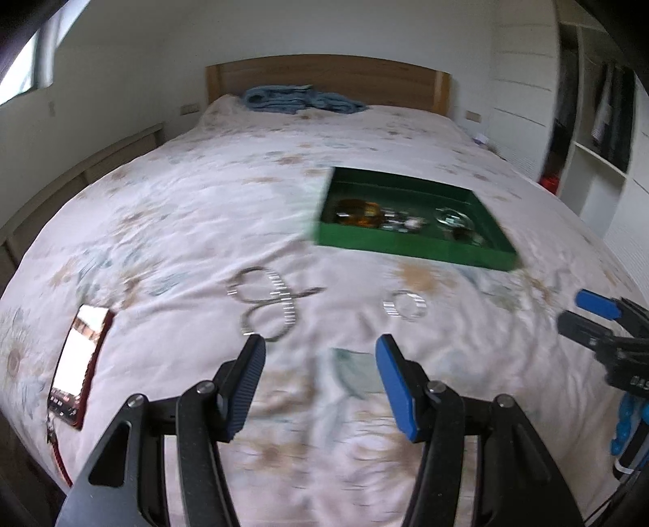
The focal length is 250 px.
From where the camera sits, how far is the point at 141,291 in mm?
249

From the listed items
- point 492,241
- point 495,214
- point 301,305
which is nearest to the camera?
point 301,305

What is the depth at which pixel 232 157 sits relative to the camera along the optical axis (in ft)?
2.10

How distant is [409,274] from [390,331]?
8.5 cm

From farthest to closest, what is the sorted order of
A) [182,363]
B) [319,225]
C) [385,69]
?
[385,69], [319,225], [182,363]

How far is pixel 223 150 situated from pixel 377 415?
869mm

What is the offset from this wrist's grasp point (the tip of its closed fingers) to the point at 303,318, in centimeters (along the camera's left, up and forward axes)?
(1.7, -0.9, 10.4)

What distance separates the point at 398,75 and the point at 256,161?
157.3 centimetres

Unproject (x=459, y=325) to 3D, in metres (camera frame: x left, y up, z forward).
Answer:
(-0.142, -0.054, 0.225)

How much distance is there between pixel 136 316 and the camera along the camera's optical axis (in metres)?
0.22

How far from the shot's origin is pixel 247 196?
425 millimetres

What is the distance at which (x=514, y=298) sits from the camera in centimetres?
25.0

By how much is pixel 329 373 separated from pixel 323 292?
0.293 ft

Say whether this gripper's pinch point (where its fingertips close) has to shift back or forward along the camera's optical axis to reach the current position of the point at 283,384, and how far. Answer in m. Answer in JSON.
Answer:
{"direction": "forward", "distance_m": 0.056}

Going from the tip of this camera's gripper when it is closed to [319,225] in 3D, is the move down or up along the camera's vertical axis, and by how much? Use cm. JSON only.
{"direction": "up", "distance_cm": 9.3}

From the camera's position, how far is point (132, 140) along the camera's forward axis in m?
1.18

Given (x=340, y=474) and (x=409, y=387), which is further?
(x=340, y=474)

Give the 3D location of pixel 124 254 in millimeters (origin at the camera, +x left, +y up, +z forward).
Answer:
(307, 29, 298)

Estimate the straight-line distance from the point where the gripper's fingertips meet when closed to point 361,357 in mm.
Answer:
91

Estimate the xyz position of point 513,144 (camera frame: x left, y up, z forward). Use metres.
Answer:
(-1.531, 1.024, 1.342)

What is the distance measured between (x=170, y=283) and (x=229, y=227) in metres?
0.13

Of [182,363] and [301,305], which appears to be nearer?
[182,363]

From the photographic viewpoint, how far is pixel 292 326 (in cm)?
22.7

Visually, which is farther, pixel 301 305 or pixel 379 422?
pixel 301 305

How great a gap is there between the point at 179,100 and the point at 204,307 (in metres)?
2.10

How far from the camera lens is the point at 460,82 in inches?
53.68

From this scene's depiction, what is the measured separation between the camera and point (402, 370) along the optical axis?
8.7cm
